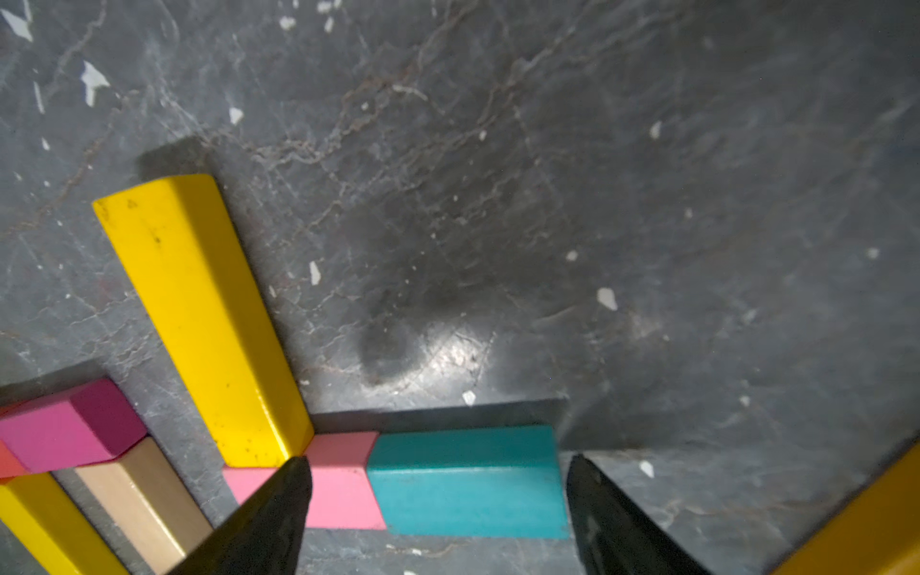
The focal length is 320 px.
> How far to the left or right of where the gripper is pointing is the pink block seen at column 343, row 497?
(A) 0.036 m left
(B) 0.036 m right
A
> pointing at the teal block seen at column 467, row 483: required horizontal and vertical move
0.006 m right and 0.005 m down
> What forward advance puts the fingertips level with the pink block seen at column 343, row 497?
0.007 m
